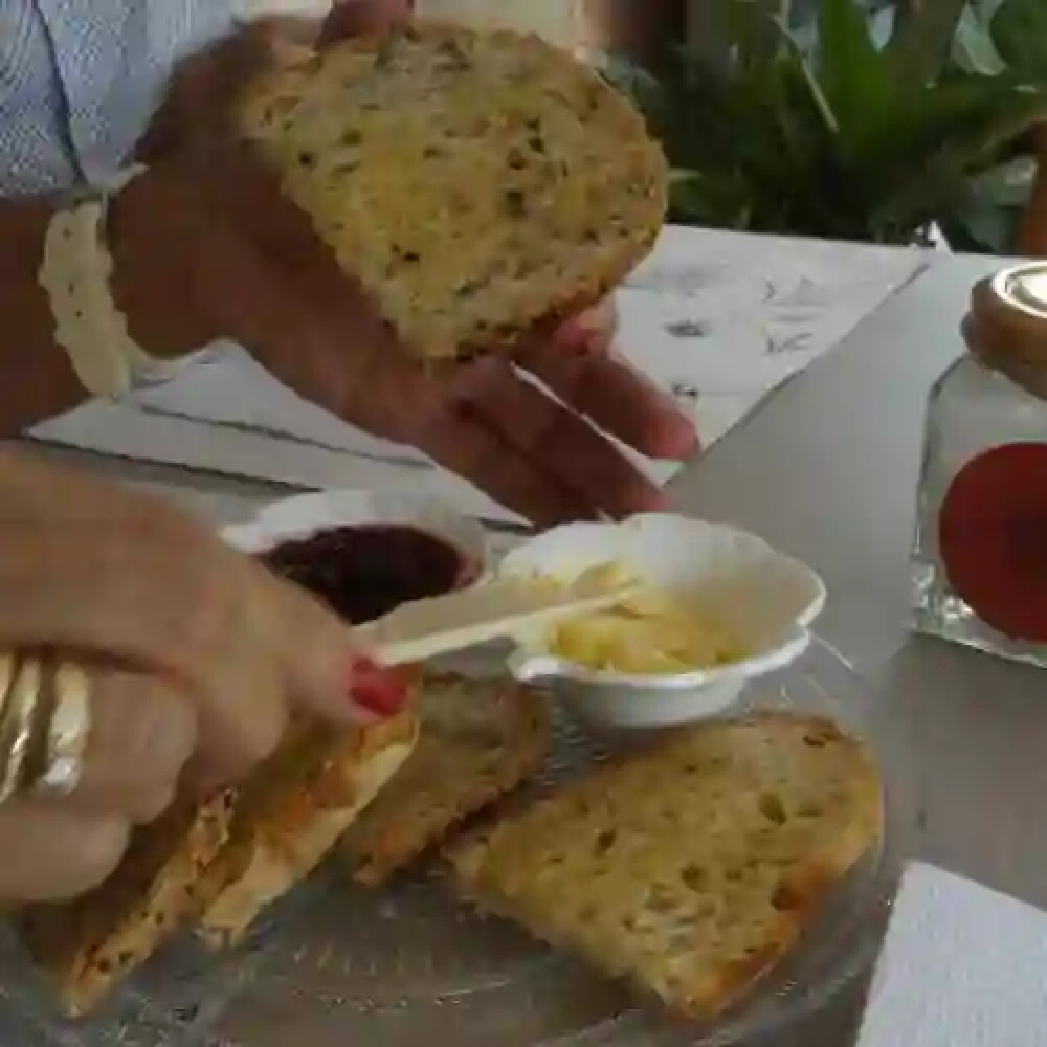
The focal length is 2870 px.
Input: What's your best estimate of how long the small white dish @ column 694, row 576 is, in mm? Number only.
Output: 87
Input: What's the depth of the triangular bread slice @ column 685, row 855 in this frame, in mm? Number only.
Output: 722
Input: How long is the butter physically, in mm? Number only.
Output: 52
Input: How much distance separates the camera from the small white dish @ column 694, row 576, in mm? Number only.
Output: 817
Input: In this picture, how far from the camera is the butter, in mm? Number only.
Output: 788
